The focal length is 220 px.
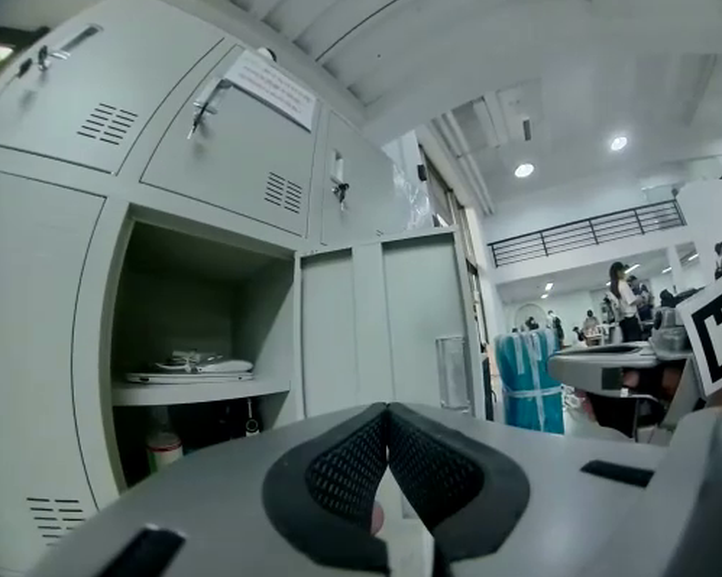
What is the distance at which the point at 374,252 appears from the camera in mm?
307

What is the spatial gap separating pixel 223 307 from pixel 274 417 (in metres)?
0.36

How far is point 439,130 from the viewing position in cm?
370.8

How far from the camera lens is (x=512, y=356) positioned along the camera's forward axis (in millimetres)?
1220

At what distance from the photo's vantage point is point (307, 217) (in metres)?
0.38

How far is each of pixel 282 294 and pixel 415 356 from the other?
26.2cm

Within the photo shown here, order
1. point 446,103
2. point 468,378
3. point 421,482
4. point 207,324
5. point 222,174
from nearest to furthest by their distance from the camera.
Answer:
point 421,482, point 468,378, point 222,174, point 207,324, point 446,103

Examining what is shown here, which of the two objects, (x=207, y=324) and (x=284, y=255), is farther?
(x=207, y=324)

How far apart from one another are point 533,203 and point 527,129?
254.3 cm

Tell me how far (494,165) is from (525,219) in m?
1.86

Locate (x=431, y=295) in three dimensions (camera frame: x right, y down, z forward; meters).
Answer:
(0.093, 0.009, 0.277)

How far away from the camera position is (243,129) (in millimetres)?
303

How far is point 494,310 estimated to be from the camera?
482.2 cm

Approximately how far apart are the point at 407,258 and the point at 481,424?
0.813ft

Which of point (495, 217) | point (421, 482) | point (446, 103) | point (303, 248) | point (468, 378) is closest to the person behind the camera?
point (421, 482)

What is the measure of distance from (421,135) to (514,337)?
407.8 centimetres

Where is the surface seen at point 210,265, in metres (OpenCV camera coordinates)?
(-0.308, -0.049, 0.406)

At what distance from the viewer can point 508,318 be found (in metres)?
5.09

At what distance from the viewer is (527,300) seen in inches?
187.16

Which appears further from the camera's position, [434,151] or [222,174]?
[434,151]

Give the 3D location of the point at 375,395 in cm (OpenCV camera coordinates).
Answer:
(1.8, 14.2, 27.0)

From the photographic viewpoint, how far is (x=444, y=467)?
0.200 feet
